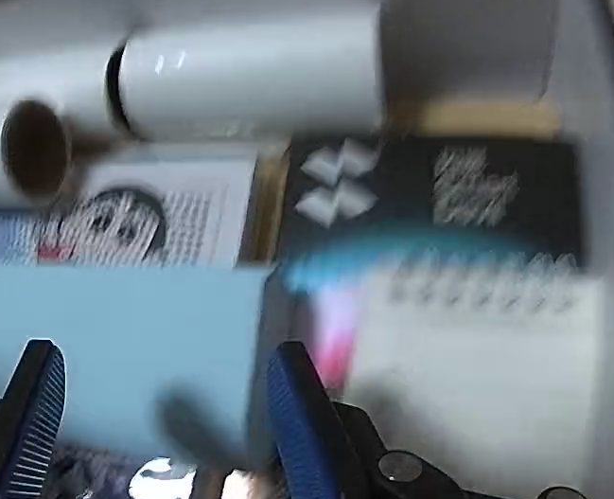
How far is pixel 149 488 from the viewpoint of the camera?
0.557 feet

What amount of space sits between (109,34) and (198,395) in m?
0.157

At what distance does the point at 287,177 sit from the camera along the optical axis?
19.7 cm

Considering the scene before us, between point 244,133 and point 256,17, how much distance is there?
43 millimetres

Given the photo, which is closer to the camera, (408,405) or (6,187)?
(408,405)

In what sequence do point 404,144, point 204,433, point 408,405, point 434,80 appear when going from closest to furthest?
point 204,433 → point 408,405 → point 404,144 → point 434,80

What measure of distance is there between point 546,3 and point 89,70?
0.574 feet

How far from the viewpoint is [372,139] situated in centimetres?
19.4

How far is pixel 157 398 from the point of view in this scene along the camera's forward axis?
0.448ft

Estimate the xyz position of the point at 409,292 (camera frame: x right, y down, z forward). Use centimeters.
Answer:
(3.0, 1.2, 16.8)

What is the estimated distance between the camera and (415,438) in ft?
0.501

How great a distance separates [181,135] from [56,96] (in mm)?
56

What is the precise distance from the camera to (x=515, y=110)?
21.5 cm

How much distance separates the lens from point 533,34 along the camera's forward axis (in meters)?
0.195

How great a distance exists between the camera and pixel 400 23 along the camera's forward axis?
0.200m

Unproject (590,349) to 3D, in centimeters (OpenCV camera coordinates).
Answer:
(8.0, 2.8, 14.7)

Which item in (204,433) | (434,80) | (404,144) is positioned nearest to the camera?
(204,433)

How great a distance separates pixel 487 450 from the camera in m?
0.147

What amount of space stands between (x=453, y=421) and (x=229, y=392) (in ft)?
0.204

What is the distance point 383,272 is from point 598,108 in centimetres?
8.0

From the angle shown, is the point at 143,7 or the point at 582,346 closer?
the point at 582,346

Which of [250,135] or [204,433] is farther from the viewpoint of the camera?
[250,135]

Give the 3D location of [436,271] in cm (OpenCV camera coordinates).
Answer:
(3.8, 0.7, 16.9)
